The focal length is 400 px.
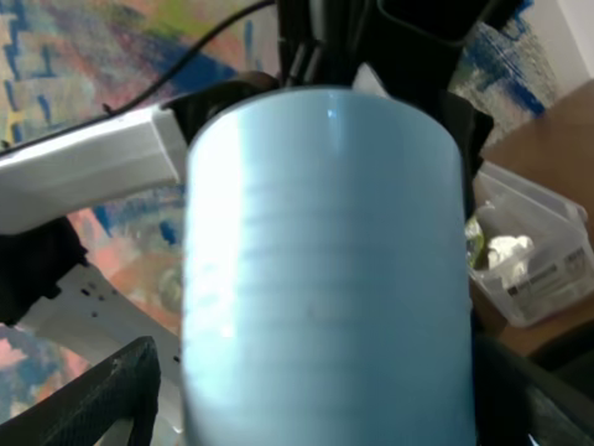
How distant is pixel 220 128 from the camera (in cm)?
8.9

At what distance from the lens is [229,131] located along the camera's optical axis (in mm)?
86

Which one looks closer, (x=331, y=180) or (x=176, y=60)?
(x=331, y=180)

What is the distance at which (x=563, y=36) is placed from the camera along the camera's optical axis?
0.788 m

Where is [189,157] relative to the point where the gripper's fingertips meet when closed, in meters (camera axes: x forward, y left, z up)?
(0.005, 0.030, 0.050)

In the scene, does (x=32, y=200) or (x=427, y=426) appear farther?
(x=32, y=200)

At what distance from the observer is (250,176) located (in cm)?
8.0

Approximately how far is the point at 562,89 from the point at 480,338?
3.100ft

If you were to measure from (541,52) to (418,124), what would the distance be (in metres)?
0.925

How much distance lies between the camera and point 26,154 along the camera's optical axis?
28.7 centimetres

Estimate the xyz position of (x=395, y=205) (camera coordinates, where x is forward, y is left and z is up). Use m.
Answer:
(0.077, -0.019, 0.003)

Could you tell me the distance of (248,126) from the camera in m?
0.083

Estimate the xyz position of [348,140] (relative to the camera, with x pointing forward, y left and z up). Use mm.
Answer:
(76, -10, 16)

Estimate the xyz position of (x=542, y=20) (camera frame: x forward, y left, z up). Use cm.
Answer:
(78.1, -49.7, 40.9)

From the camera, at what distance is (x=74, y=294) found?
0.360 m

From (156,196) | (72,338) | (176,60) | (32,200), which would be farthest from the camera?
(156,196)

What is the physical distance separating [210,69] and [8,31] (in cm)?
41.9

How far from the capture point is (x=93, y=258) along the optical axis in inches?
40.27

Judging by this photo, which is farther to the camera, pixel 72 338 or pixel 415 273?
pixel 72 338

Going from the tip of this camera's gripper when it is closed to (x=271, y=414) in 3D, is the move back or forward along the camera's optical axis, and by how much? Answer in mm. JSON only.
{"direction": "back", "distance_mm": 25}

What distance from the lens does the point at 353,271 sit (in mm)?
72

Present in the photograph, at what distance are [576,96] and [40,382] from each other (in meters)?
1.540

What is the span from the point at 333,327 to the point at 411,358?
1.6cm

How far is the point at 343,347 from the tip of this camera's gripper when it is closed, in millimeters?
28

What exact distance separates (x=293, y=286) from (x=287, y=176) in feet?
0.068

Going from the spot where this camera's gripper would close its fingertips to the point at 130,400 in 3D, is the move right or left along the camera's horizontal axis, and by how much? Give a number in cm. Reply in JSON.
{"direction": "left", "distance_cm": 4.1}

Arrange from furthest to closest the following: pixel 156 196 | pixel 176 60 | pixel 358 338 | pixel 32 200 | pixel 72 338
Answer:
pixel 156 196 → pixel 176 60 → pixel 72 338 → pixel 32 200 → pixel 358 338
